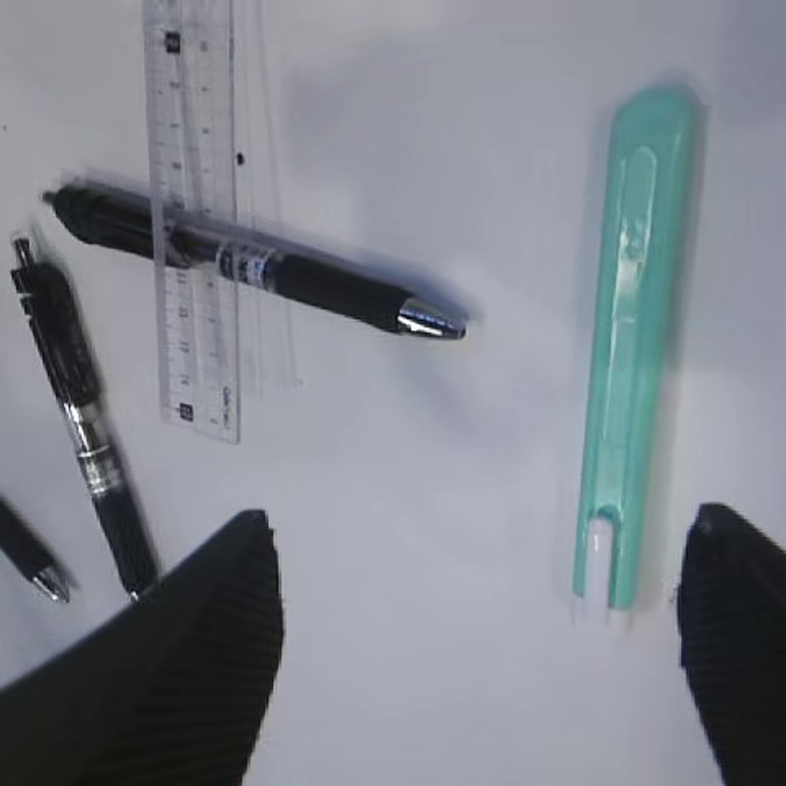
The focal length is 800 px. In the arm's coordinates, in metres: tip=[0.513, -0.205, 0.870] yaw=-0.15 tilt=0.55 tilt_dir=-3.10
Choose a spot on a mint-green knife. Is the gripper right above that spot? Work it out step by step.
Mint-green knife: pixel (636, 338)
Spot straight below the gripper: (633, 342)
Offset right in the image: about 0.001 m
Offset up in the image: about 0.001 m
Image right, in the arm's axes = (cos(yaw), sin(yaw)) = (cos(-0.15), sin(-0.15)) = (0.989, -0.149)
Image up, in the arm's axes = (-sin(yaw), cos(yaw)) = (0.149, 0.989)
Move = offset right * image right + offset up * image up = 0.001 * (0.989, -0.149) + 0.001 * (0.149, 0.989) = (0.001, 0.001) m
Goal = tip + move = (0.513, -0.205) + (0.001, 0.001) = (0.514, -0.204) m
Distance to move = sqrt(0.001^2 + 0.001^2) = 0.001 m
Lined up (within 0.02 m)? 0.001 < 0.02, so yes
